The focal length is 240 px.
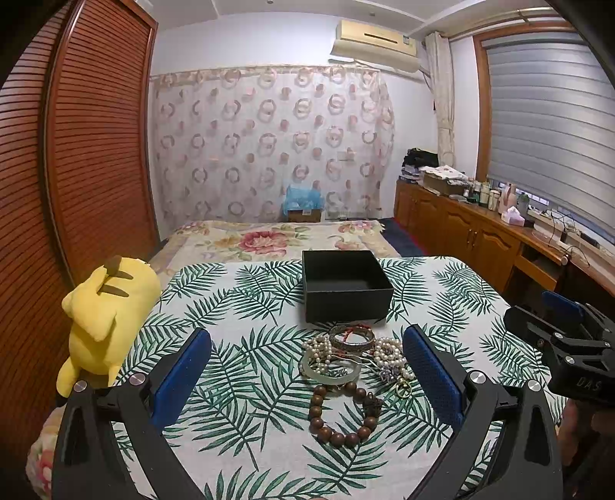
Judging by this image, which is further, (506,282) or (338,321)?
(506,282)

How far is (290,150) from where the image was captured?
199.2 centimetres

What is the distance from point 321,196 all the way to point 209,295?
1976 millimetres

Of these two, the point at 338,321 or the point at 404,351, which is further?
the point at 338,321

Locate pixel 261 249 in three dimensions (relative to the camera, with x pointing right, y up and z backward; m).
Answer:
(-0.236, 0.065, -1.219)

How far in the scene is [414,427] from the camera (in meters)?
0.188

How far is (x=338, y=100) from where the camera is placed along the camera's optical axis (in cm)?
180.7

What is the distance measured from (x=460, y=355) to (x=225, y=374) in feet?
1.053

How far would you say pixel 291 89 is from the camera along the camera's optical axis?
171.3cm

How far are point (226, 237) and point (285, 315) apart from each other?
3.511 feet

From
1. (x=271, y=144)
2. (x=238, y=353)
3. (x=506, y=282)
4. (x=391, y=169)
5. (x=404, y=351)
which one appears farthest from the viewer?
(x=391, y=169)

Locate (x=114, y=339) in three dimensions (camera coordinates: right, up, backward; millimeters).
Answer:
(-458, -183, -399)

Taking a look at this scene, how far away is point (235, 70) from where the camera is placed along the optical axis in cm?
153.5

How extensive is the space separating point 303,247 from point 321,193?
3.670 ft

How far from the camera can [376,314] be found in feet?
1.124

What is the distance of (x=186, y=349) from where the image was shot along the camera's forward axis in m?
0.085

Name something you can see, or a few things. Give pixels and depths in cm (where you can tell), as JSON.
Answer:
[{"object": "yellow plush toy", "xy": [104, 319]}, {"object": "open black box", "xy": [346, 287]}, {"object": "wooden wardrobe", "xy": [77, 154]}, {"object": "brown wooden bead bracelet", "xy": [340, 414]}, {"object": "floral bed", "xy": [277, 240], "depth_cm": 130.8}, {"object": "pale jade bangle", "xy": [331, 371]}]

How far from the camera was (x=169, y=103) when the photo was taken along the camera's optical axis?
1539 millimetres
